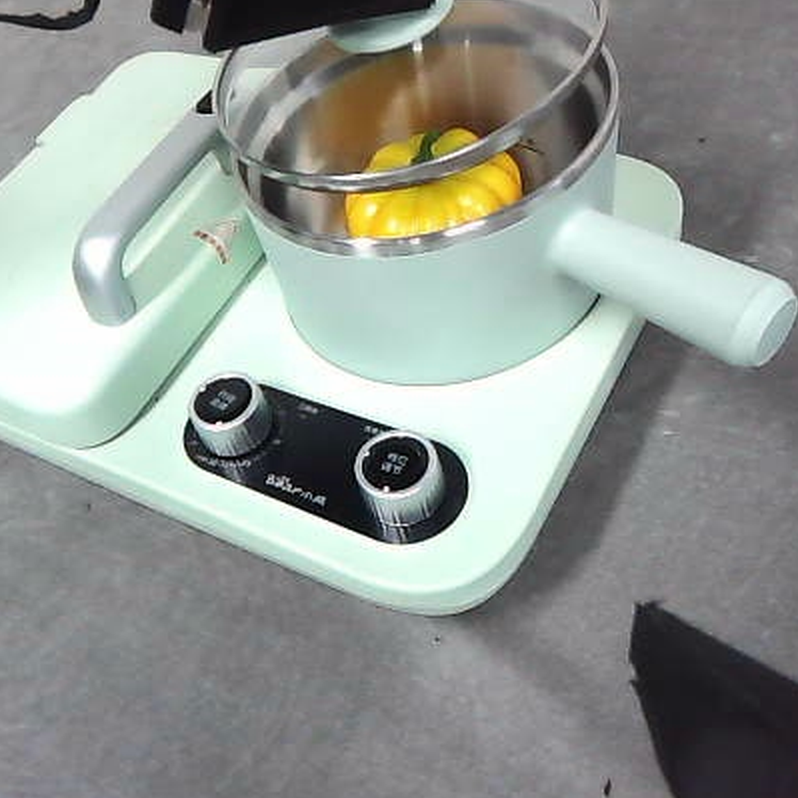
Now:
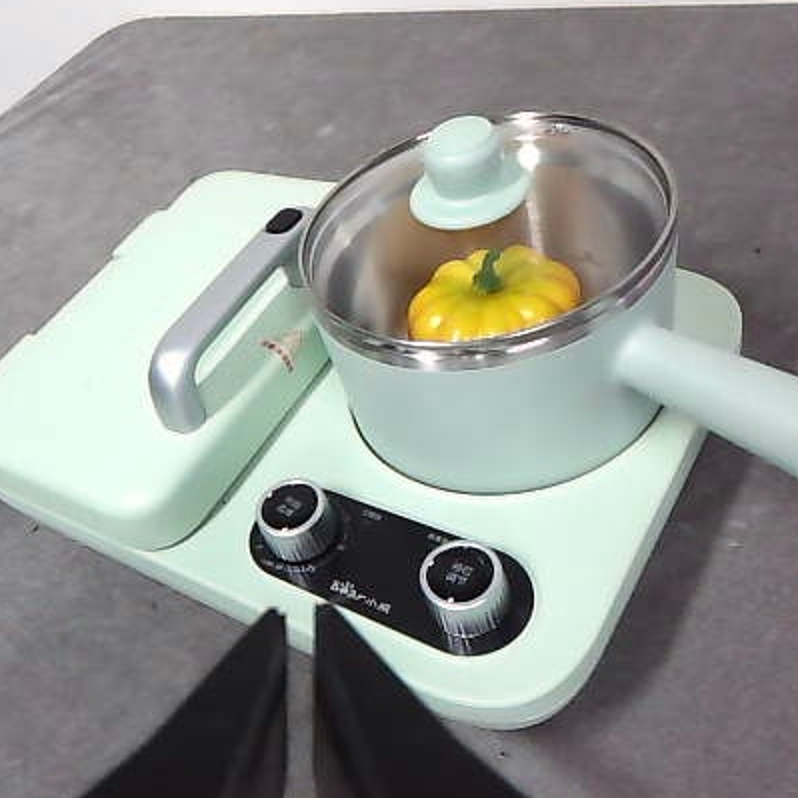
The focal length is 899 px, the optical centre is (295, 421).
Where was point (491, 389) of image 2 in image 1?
[427, 277]
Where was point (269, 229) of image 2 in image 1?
[199, 108]
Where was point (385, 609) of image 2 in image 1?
[320, 501]
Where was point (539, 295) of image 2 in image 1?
[478, 181]
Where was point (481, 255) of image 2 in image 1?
[418, 139]
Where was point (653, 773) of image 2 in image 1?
[581, 653]
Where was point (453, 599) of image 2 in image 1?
[388, 488]
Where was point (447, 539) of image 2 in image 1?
[382, 430]
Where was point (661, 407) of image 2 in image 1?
[598, 295]
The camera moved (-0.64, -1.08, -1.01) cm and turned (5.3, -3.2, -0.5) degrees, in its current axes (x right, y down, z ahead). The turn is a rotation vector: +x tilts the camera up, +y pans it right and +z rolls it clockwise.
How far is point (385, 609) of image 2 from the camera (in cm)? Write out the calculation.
Same point in image 1: (320, 501)
Lens distortion: small
With the camera's turn undone = (320, 501) rotated by (-5.3, 3.2, 0.5) degrees = (370, 587)
Disparity in y = 587 − 609 = -22 px
Pixels from centre = 587 − 421 = 166 px
Depth = (focal length × move down − pixels from centre × move ahead) / disparity = (899 × (-1.08) − 166 × (-1.01)) / (-22) = (-970.92 − (-167.66)) / (-22) = -803.26 / (-22) = 36.5 cm
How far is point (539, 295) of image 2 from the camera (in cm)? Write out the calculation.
Same point in image 1: (478, 181)
Lens distortion: small
With the camera's turn undone = (478, 181) rotated by (-5.3, 3.2, 0.5) degrees = (528, 267)
Disparity in y = 267 − 295 = -28 px
Pixels from centre = 267 − 421 = -154 px
Depth = (focal length × move down − pixels from centre × move ahead) / disparity = (899 × (-1.08) − (-154) × (-1.01)) / (-28) = (-970.92 − 155.54) / (-28) = -1126.46 / (-28) = 40.2 cm
